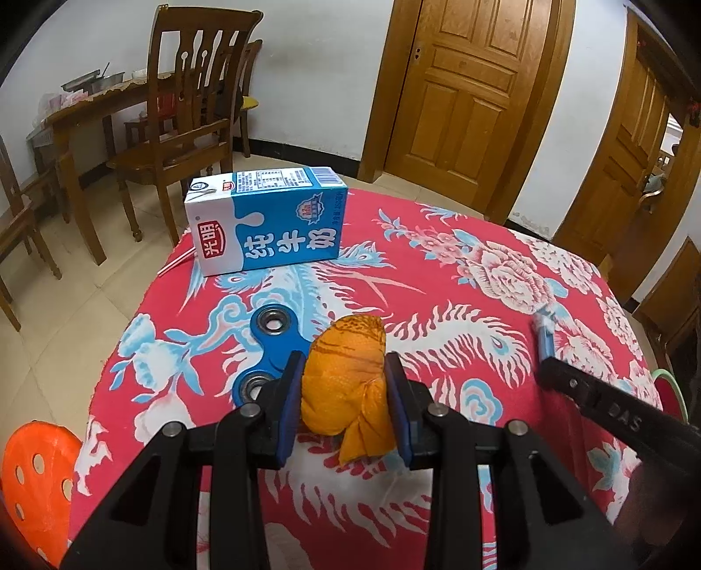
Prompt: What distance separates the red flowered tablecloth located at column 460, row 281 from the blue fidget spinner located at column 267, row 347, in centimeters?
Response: 16.6 cm

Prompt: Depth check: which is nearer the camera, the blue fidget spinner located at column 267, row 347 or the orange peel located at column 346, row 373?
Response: The orange peel

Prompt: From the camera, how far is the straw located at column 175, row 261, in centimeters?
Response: 18.3 cm

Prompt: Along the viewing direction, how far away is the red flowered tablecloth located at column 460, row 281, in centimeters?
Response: 21.9 cm

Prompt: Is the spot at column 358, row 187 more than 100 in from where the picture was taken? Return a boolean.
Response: False

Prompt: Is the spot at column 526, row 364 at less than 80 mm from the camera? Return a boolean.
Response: False

